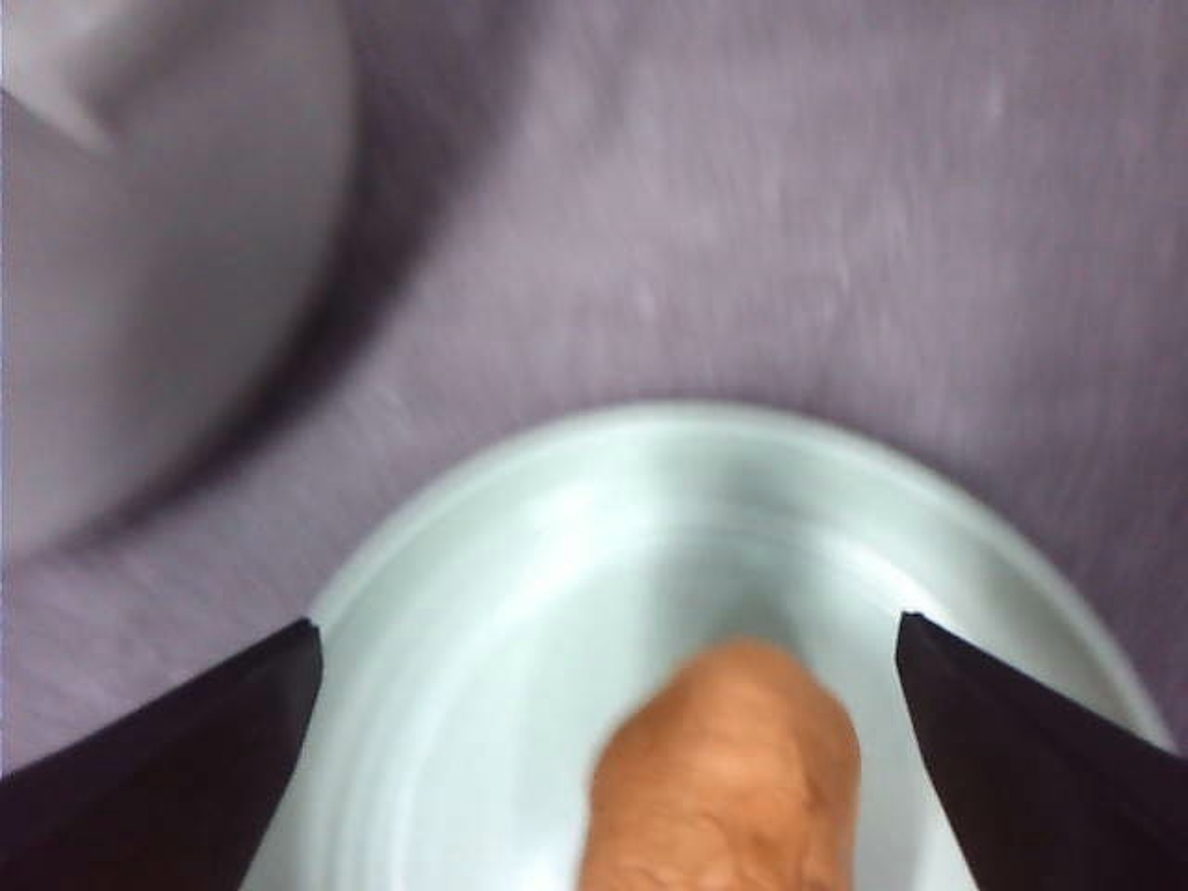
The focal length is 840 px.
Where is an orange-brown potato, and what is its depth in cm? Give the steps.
Pixel: (724, 789)
Edge pixels: (598, 765), (858, 765)
Apparent size = 858 - 598 = 260 px
Real size ~ 4.8 cm
Distance from the camera = focal length * real size / apparent size = 840 * 4.8 / 260 = 15.5 cm
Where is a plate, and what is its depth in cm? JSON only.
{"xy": [533, 594], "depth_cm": 21.1}
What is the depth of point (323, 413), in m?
0.25
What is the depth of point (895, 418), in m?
0.21
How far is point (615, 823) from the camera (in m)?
0.15
